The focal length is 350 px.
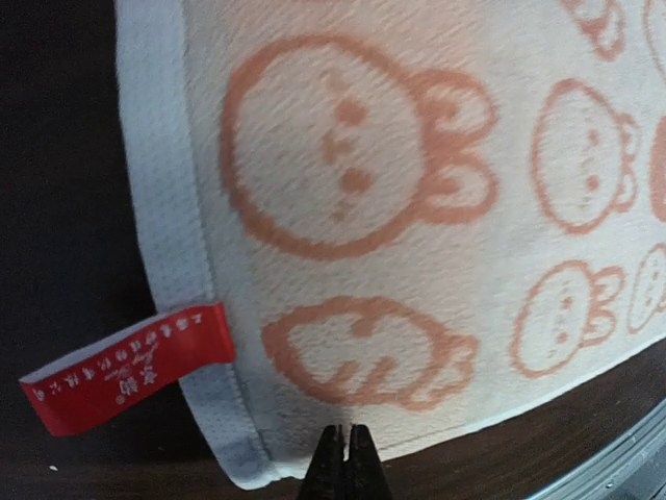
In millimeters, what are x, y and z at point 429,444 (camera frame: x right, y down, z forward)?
(32, 67, 114)

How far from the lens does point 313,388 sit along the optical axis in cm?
9.2

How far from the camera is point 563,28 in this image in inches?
3.02

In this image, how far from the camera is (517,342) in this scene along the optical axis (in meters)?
0.11

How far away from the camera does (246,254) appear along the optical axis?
7.6 centimetres

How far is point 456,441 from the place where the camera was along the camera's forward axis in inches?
4.68

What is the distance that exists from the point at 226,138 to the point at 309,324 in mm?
48

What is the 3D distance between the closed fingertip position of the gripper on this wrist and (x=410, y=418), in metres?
0.03

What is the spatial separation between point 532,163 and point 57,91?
0.400 feet

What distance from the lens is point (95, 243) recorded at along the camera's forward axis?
66 millimetres

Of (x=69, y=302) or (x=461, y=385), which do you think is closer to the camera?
(x=69, y=302)

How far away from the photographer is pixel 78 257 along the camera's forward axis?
6.5 cm

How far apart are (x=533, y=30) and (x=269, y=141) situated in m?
0.08

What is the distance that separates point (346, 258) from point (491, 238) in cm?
4.2

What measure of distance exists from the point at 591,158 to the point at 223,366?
0.424 feet

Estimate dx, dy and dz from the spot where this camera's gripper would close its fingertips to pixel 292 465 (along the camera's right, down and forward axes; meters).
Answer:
(-0.017, 0.013, 0.006)

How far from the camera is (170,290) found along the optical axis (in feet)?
0.24

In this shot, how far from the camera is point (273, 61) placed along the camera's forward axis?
6.4 cm

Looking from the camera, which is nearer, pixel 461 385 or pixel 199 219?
pixel 199 219

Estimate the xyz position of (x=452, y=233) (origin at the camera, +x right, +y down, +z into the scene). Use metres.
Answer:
(0.029, -0.007, 0.088)

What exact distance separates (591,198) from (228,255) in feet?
0.38

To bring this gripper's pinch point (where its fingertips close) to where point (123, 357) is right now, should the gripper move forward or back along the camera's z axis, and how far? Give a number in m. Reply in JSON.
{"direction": "back", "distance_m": 0.034}

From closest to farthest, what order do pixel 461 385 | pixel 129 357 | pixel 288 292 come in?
pixel 129 357, pixel 288 292, pixel 461 385

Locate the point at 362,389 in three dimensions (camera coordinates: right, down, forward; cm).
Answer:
(0.6, 3.7, 9.7)

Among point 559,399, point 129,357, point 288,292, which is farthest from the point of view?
point 559,399

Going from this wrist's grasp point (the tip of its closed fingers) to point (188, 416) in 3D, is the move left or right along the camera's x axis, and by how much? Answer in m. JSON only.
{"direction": "left", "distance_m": 0.044}
